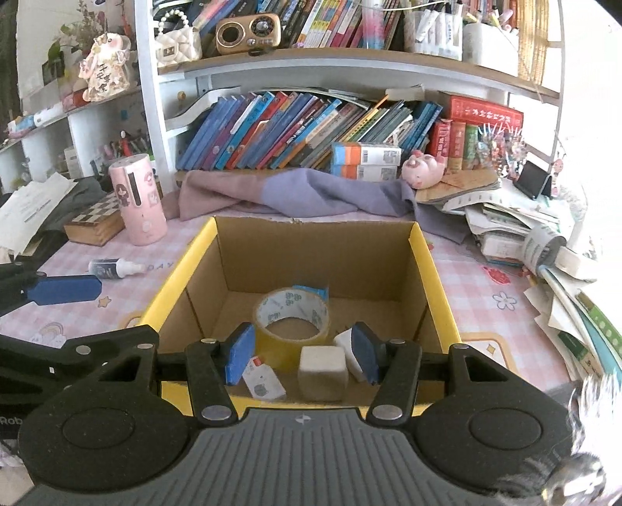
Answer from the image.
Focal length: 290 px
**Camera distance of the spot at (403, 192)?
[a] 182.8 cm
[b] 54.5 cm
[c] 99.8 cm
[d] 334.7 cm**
[b]

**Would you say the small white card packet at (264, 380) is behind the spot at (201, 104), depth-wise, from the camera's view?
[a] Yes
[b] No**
[b]

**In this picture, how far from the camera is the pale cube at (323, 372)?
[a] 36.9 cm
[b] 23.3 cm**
[b]

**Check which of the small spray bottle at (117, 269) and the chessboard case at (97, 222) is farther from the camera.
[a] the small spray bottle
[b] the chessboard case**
[b]

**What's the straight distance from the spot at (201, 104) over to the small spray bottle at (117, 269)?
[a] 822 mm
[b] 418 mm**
[b]

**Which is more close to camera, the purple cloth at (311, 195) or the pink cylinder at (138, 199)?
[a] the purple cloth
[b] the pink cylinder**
[b]

